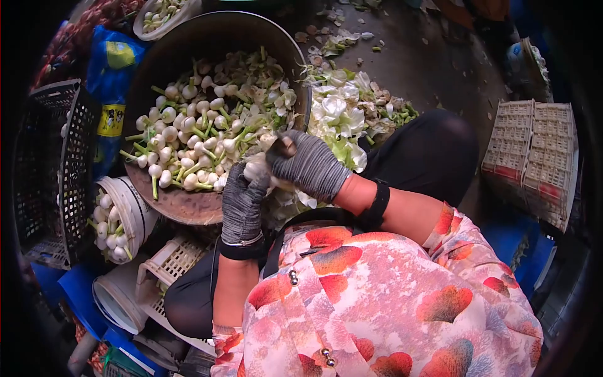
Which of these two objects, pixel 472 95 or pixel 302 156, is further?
pixel 472 95

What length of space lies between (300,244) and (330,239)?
1.88 inches

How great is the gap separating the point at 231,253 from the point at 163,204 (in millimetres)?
399

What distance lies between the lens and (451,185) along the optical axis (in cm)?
25.1

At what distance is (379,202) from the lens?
9.80 inches

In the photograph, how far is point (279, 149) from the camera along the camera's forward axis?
26.0cm

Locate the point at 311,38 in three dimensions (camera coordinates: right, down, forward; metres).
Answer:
(0.031, -0.558, 0.539)

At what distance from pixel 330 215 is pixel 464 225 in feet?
0.762

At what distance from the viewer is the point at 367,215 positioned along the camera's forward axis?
263mm

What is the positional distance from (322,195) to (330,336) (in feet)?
0.575

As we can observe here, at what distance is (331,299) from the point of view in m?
0.168

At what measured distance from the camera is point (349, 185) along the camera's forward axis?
25.2 cm

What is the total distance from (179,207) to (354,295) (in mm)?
552

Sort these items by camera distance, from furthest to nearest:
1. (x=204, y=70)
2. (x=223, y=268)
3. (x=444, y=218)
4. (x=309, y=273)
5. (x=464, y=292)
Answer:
(x=204, y=70) > (x=223, y=268) > (x=444, y=218) > (x=309, y=273) > (x=464, y=292)

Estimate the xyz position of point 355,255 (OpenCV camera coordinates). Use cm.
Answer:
(5.8, 6.9, 19.7)

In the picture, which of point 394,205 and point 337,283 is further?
point 394,205

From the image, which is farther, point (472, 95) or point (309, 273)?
point (472, 95)

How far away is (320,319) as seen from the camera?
6.13 inches

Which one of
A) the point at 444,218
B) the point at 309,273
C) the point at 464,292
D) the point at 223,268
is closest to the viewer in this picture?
the point at 464,292

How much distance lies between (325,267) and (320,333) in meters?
0.075

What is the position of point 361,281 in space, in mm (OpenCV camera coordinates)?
(58, 89, 172)

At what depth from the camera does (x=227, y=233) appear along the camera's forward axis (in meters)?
0.266

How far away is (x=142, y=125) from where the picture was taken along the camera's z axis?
0.448 m
